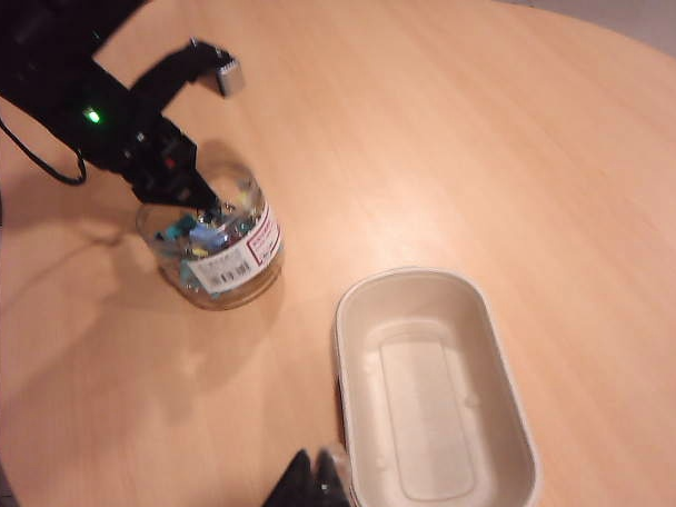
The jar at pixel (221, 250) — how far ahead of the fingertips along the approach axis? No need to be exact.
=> ~270 mm
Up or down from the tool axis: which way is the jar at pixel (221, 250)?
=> Down
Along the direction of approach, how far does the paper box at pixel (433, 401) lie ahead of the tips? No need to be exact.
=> ~210 mm
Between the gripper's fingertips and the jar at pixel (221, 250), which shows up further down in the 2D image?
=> The gripper's fingertips
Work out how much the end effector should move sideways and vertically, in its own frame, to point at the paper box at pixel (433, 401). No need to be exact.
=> Right: 63 mm; down: 205 mm
